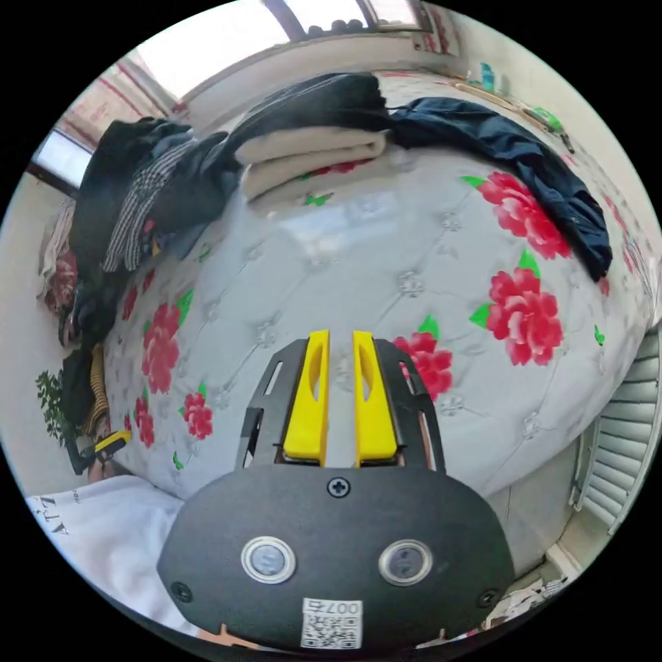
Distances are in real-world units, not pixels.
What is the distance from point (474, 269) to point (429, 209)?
4.27 inches

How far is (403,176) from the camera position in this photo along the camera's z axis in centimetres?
24.2

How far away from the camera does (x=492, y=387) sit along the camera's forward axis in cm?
17.0

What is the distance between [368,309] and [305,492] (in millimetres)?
200

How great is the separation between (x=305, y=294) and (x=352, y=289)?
0.061m

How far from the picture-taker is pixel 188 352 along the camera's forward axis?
0.291 meters

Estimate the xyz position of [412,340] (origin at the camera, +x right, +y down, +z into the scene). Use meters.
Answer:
(0.088, 0.001, 0.203)

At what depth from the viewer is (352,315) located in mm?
224

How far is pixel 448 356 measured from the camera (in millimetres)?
189

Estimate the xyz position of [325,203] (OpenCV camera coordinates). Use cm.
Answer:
(-1.0, -21.6, 26.8)

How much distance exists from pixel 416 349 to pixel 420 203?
216 millimetres

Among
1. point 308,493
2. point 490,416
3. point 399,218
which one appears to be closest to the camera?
point 308,493

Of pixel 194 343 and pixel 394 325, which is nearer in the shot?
pixel 394 325

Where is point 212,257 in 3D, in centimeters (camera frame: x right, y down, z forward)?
(-23.3, -15.9, 31.8)

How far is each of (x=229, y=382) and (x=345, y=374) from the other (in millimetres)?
170

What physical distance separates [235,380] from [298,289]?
6.08 inches

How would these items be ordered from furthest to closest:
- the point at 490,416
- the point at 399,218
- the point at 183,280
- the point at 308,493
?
the point at 183,280 → the point at 399,218 → the point at 490,416 → the point at 308,493

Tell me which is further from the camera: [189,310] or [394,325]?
[189,310]

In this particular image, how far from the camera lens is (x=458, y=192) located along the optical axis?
0.702 feet

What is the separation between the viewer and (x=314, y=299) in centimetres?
24.1

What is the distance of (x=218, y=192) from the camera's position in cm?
30.6

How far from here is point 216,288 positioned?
0.971 ft

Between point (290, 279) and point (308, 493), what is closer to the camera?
point (308, 493)
